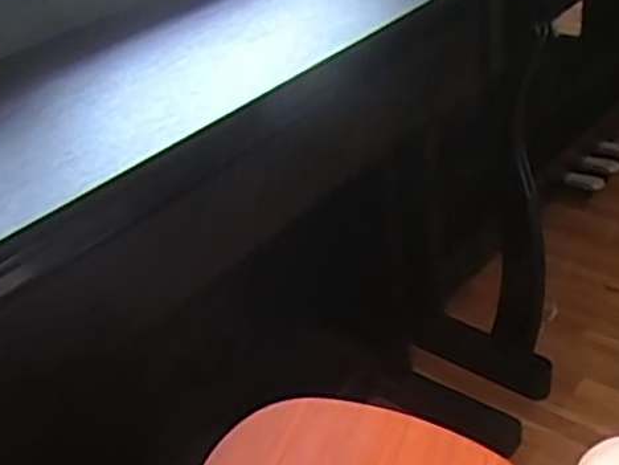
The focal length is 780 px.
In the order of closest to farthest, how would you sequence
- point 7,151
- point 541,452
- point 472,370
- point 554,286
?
point 7,151 → point 541,452 → point 472,370 → point 554,286

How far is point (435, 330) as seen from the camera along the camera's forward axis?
1434 mm

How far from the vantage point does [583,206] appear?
1.877 metres

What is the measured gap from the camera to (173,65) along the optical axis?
672 mm

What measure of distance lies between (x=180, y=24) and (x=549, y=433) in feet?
3.037

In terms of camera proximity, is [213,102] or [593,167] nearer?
[213,102]

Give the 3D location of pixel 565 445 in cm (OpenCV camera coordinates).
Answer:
(42.2, 35.1, 126.6)

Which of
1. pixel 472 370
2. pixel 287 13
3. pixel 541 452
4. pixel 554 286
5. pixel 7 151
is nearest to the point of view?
pixel 7 151

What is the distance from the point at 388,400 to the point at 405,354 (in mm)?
130

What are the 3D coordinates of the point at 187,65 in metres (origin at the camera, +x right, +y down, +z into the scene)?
(-0.105, -0.143, 0.671)

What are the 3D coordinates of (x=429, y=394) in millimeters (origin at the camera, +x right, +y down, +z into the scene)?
(211, 284, 1358)

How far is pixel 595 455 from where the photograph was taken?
548 mm

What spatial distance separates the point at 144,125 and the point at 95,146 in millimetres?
44

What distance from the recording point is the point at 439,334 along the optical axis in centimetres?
144.3

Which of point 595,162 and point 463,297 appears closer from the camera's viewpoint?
point 463,297

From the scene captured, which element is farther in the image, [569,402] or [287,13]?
[569,402]

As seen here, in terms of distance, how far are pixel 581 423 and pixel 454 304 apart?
29.4 centimetres

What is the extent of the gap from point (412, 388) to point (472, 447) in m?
0.925

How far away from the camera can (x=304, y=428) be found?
48.3cm

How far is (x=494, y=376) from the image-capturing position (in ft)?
4.649

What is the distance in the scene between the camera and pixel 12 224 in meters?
0.506

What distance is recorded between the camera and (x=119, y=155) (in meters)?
0.559

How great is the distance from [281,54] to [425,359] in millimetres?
897
